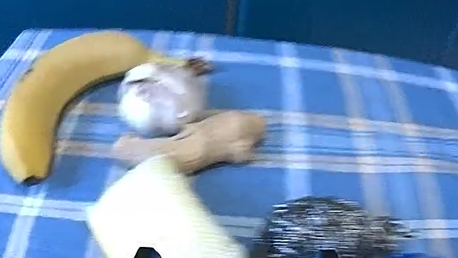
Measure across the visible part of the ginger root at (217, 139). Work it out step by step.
Real size ≈ 8.3 cm
Opposite edges: (131, 160), (265, 129)
Apparent size = √((265 − 131)² + (160 − 129)²) = 138 px
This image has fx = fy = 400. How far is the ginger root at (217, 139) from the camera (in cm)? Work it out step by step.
Depth = focal length × real size ÷ apparent size = 400 × 8.3 ÷ 138 = 24.1 cm
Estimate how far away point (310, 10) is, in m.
0.562
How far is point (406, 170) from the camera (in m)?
0.249
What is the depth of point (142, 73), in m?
0.238
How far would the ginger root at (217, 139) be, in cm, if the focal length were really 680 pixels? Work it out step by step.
Depth = focal length × real size ÷ apparent size = 680 × 8.3 ÷ 138 = 40.9 cm
